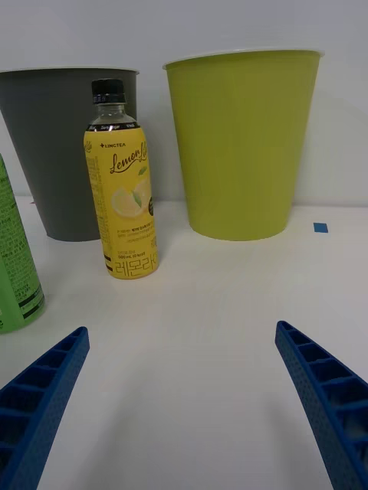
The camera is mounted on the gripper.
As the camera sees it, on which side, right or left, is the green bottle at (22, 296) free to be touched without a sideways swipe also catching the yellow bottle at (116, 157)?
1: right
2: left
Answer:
2
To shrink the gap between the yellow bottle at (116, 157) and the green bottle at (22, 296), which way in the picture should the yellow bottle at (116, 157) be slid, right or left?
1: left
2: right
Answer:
1
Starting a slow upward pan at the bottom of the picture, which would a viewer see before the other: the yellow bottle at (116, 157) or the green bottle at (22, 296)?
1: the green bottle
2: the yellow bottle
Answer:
1
